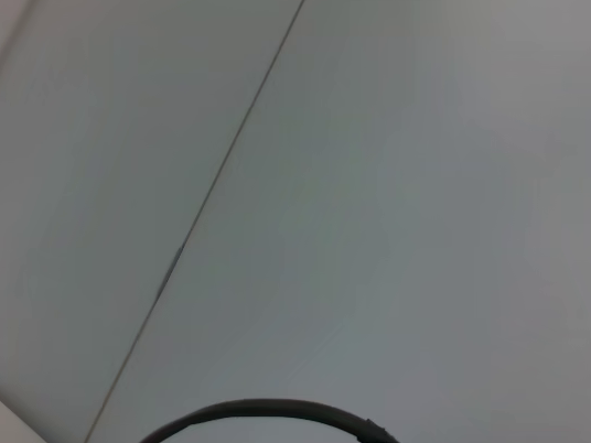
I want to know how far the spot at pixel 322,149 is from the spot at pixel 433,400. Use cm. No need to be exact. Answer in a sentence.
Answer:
The straight-line distance between the spot at pixel 322,149 and the spot at pixel 433,400 is 21 cm.
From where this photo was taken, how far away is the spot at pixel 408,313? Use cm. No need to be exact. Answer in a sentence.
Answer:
Measured from the camera, the spot at pixel 408,313 is 46 cm away.
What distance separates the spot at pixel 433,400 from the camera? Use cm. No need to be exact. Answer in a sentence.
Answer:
In this image, the depth of the spot at pixel 433,400 is roughly 44 cm.
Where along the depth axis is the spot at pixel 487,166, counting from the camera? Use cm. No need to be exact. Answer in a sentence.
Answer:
The distance from the camera to the spot at pixel 487,166 comes out to 46 cm.
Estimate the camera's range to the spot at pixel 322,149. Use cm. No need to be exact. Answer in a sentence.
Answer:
The distance from the camera to the spot at pixel 322,149 is 53 cm.
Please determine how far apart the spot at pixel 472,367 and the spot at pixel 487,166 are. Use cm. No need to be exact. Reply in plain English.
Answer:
Straight-line distance, the spot at pixel 472,367 to the spot at pixel 487,166: 14 cm.
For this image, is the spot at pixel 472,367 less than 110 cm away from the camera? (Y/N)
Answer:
Y.
